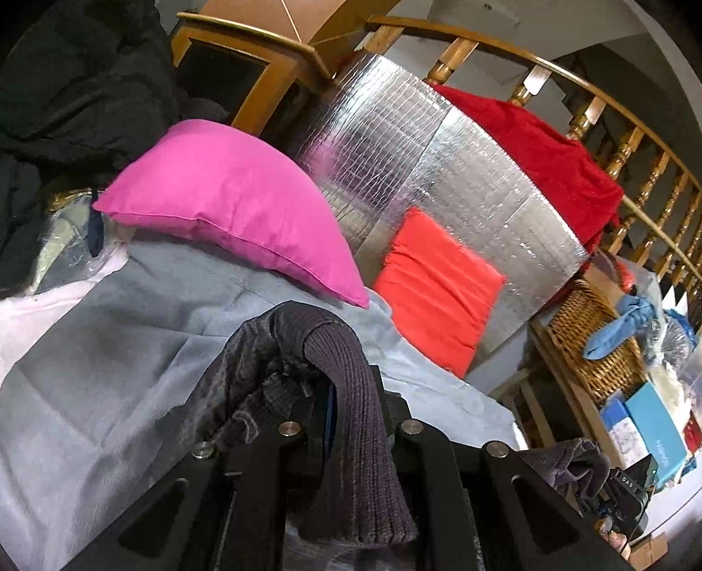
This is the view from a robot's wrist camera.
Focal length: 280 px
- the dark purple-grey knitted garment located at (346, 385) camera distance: 9.1 cm.
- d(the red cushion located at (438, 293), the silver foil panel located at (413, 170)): 33.0 cm.
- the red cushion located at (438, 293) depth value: 69.3 cm.
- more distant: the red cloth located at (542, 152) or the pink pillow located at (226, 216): The red cloth.
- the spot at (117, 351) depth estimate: 22.0 cm.
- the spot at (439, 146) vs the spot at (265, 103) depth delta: 15.6 cm.
